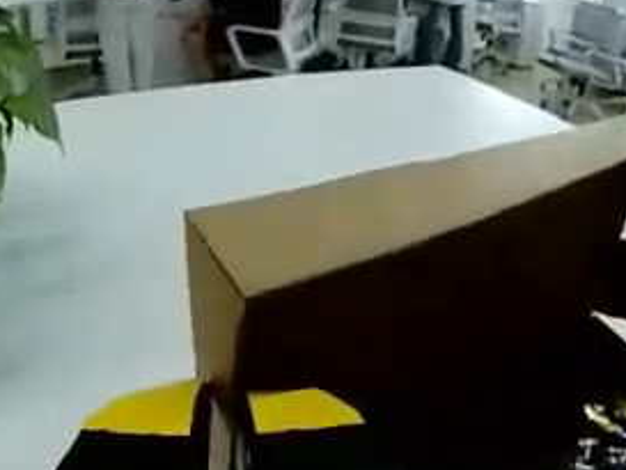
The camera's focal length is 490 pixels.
The vector from the spot at x=157, y=51 to the white table @ x=163, y=216 has a length of eight feet.
Of the spot at x=507, y=56 and the spot at x=69, y=166, nearest the camera position is the spot at x=69, y=166.
Relative to the camera, the white table @ x=163, y=216 sits at a depth of two feet.
From the lens, the spot at x=562, y=35 is about twelve feet away.
